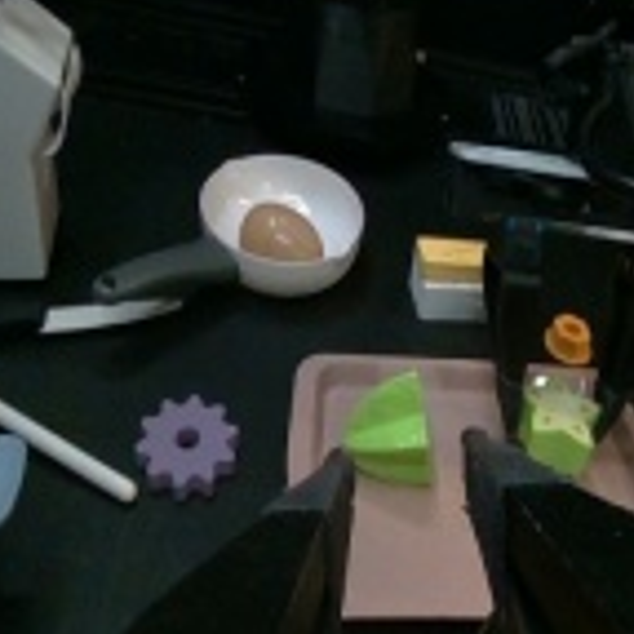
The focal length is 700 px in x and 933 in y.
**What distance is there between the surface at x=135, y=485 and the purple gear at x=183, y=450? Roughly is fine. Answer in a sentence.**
distance from the surface at x=135, y=485 to the purple gear at x=183, y=450 is roughly 3 cm

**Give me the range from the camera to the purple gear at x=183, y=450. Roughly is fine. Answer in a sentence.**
The camera sees the purple gear at x=183, y=450 at a depth of 37 cm.

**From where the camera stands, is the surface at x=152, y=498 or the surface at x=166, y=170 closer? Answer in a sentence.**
Comparing the surface at x=152, y=498 and the surface at x=166, y=170, the smaller distance from the camera belongs to the surface at x=152, y=498.

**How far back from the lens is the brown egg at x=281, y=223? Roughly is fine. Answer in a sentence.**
The photo places the brown egg at x=281, y=223 at a depth of 48 cm.

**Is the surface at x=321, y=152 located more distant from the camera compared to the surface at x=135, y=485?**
Yes

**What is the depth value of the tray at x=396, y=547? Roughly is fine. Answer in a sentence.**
The tray at x=396, y=547 is at a depth of 35 cm.

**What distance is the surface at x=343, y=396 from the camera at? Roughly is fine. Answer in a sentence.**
The estimated depth of the surface at x=343, y=396 from the camera is 42 cm.

